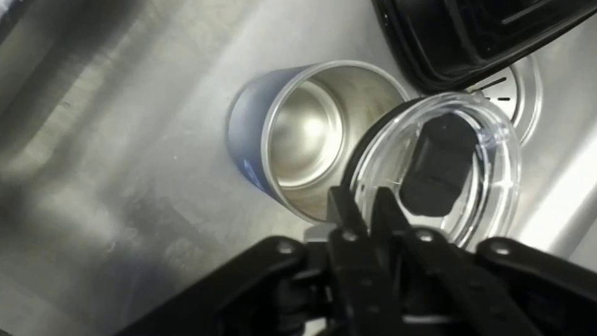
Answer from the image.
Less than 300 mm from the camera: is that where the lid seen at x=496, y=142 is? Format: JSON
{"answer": true}
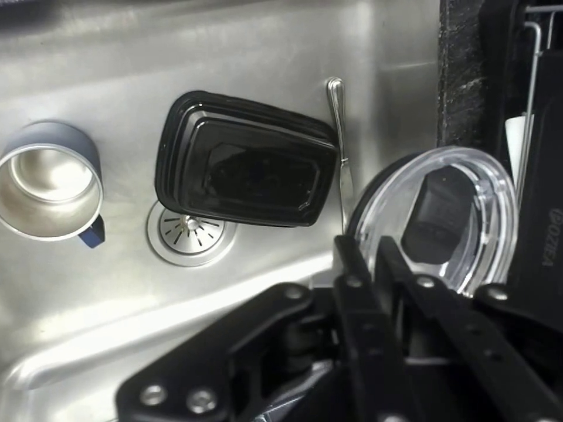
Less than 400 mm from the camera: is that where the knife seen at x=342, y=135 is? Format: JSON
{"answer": false}
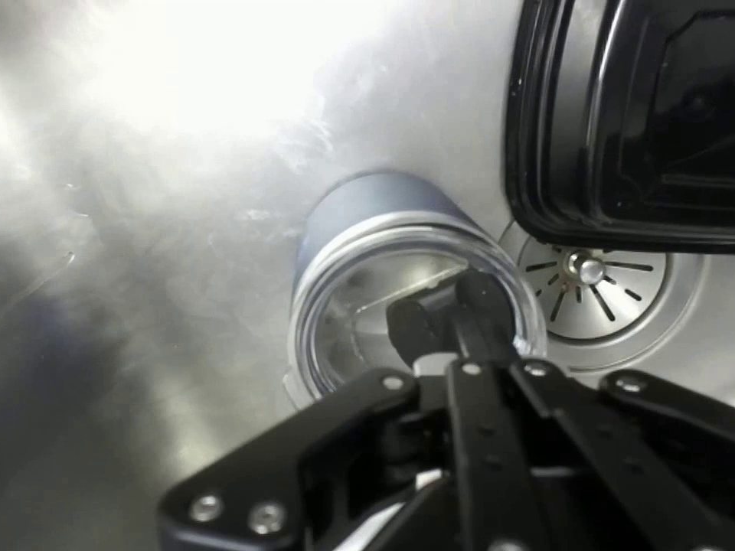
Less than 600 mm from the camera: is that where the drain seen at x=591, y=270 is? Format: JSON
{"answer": true}
